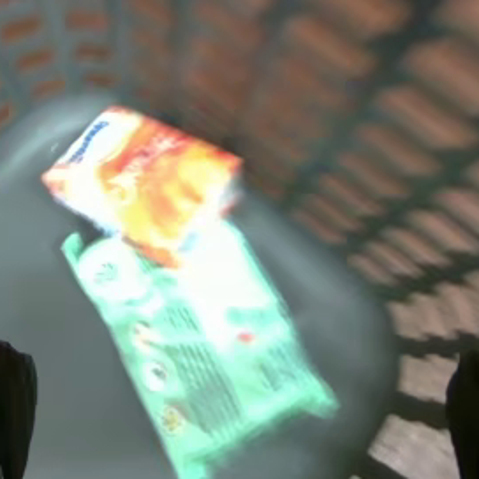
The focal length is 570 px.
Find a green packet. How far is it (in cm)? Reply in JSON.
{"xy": [224, 377], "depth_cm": 25.1}
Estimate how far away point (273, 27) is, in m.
0.192
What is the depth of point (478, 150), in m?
0.167
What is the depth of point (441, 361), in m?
0.223
